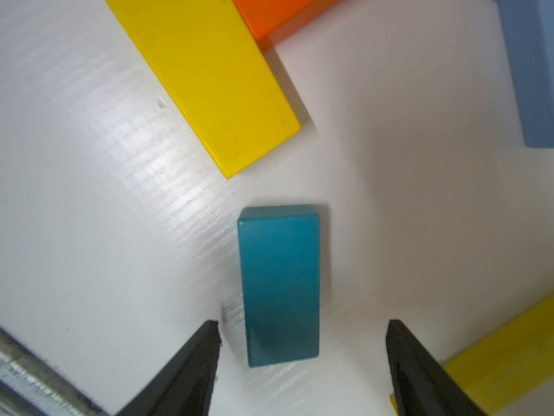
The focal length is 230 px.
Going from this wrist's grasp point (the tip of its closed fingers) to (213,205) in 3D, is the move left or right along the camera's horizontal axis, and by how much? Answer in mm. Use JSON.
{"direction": "left", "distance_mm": 35}

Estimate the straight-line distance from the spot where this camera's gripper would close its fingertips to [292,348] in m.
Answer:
0.008

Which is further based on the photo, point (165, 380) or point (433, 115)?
point (433, 115)

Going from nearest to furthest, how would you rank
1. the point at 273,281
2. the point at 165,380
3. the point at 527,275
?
the point at 165,380, the point at 273,281, the point at 527,275

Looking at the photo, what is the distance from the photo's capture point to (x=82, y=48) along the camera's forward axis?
8.1 centimetres

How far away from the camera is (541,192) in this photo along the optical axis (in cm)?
10.9

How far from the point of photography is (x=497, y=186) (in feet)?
0.349

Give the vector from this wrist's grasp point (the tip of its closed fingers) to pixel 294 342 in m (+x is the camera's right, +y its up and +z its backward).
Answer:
(-0.002, -0.003, -0.004)

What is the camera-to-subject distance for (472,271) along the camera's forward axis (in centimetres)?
11.6

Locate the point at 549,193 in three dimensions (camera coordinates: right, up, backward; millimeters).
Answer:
(145, 7, -110)

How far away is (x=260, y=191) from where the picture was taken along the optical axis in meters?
0.098

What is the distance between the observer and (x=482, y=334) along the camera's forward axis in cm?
12.6

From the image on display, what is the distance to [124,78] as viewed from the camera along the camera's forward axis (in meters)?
0.084

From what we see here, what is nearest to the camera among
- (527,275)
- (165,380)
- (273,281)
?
(165,380)

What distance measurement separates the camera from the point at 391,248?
110mm

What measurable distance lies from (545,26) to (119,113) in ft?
0.516

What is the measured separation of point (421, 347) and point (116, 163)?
0.401 feet

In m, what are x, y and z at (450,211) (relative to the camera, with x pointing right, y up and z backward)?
(0.087, -0.002, -0.108)

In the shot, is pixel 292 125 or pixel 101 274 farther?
pixel 101 274

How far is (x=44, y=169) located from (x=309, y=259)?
0.098 m

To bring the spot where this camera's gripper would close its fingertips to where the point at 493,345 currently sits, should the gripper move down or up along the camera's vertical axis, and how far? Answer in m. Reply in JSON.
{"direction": "down", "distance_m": 0.020}

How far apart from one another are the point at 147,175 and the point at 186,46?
1.76 inches

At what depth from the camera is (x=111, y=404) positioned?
4.51 inches

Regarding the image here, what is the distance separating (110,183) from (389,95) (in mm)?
114

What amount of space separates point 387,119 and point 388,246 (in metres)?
0.055

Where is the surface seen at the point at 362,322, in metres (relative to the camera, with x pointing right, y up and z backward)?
(0.045, -0.056, -0.118)

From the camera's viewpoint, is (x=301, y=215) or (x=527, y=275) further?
(x=527, y=275)
